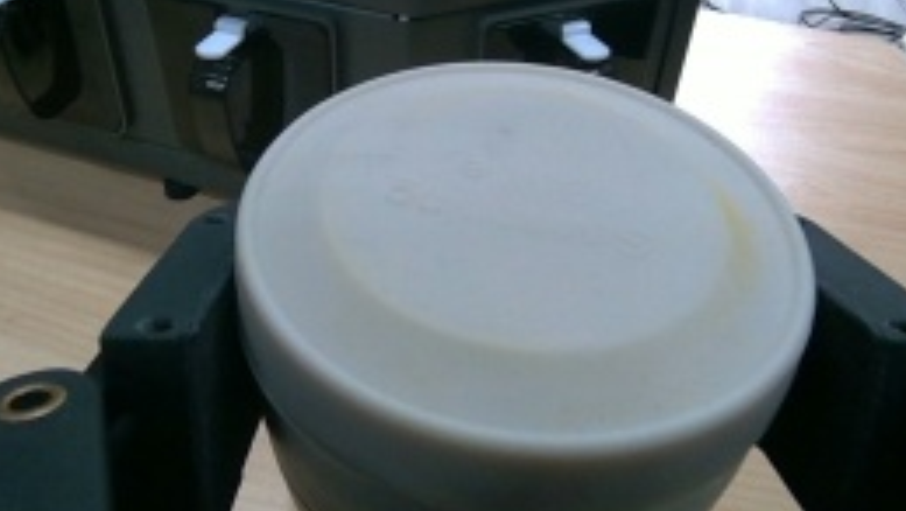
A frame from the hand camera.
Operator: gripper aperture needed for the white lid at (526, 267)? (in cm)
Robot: Around 5.7 centimetres
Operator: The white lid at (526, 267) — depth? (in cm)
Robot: Around 7.3 centimetres
